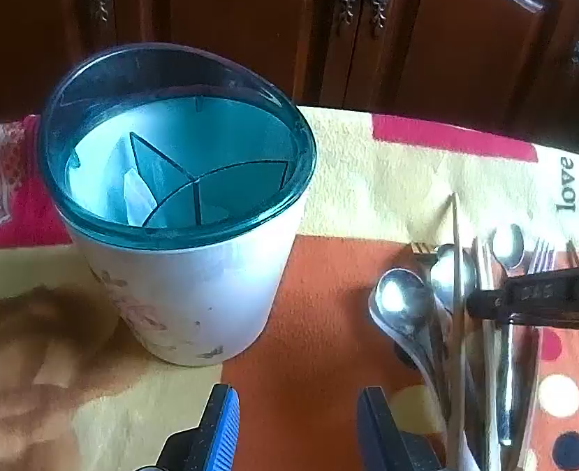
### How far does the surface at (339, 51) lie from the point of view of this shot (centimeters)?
Estimated at 68.2 centimeters.

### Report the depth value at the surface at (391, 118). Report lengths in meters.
The depth is 0.342 meters.

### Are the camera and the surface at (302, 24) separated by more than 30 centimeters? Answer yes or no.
yes

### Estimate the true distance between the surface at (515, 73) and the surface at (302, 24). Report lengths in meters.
It's about 0.397 meters.

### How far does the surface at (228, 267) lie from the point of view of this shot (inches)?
The depth is 6.5 inches.

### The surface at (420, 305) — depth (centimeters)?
Close to 26.3 centimeters.

